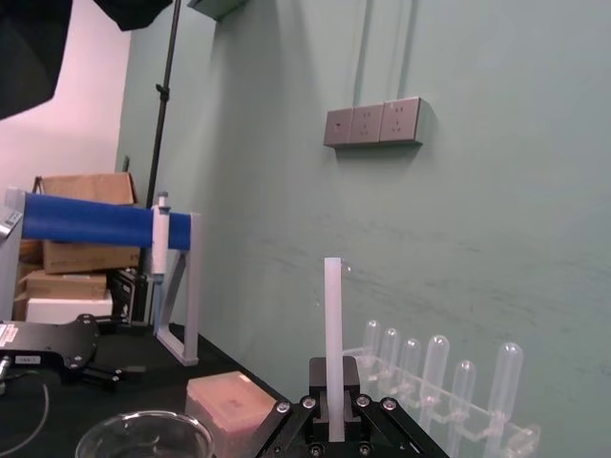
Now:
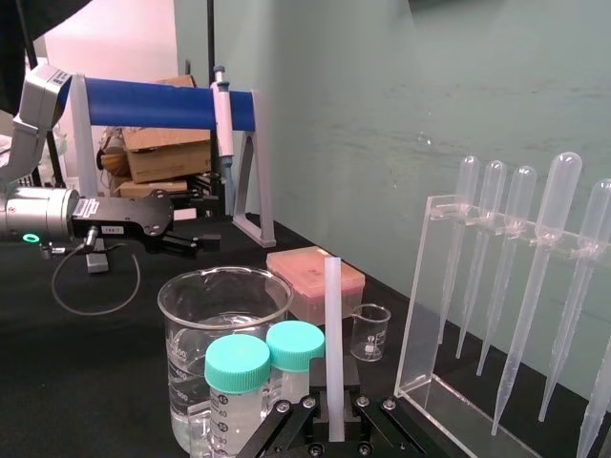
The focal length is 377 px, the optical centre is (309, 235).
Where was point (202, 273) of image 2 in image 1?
[124, 417]
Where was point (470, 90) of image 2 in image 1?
[382, 229]
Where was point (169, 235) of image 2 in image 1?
[91, 367]
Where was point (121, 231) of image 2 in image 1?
[37, 361]
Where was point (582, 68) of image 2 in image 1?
[465, 227]
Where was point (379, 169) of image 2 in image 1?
[304, 287]
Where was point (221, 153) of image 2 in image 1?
[154, 270]
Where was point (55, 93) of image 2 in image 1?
[6, 233]
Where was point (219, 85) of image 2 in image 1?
[160, 208]
